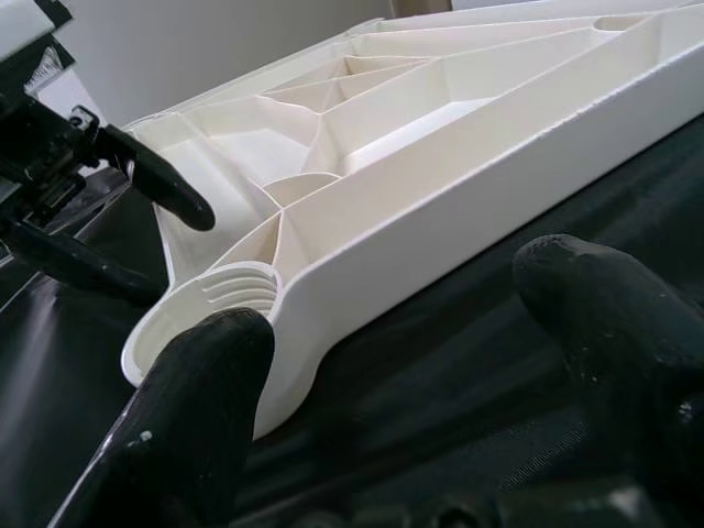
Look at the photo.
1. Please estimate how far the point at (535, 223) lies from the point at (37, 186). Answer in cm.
I get 20.6 centimetres.
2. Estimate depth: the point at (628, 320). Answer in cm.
It's 6.5 centimetres away.
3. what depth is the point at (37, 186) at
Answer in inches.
7.3 inches from the camera.
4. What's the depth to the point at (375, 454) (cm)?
Somewhere near 13.3 centimetres.
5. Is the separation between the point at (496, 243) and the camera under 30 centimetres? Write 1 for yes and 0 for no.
1
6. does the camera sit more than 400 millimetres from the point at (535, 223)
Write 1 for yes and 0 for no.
0
